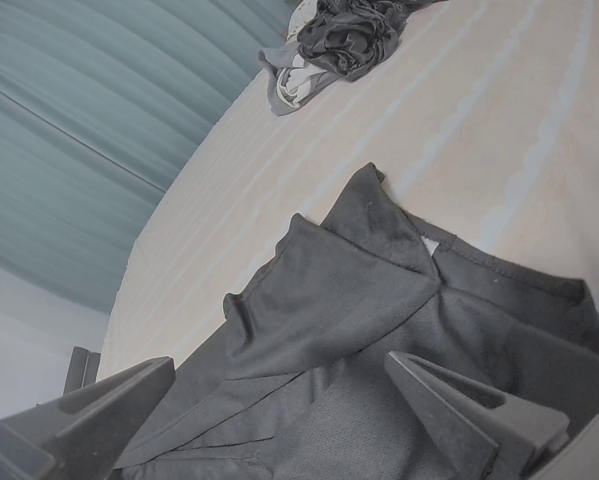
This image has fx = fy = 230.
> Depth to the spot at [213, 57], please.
112 centimeters.
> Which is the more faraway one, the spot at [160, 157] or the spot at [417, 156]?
The spot at [160, 157].
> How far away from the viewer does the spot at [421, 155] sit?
18 centimeters.
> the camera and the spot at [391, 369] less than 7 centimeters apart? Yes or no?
No.
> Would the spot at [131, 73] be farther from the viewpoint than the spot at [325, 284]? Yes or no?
Yes.
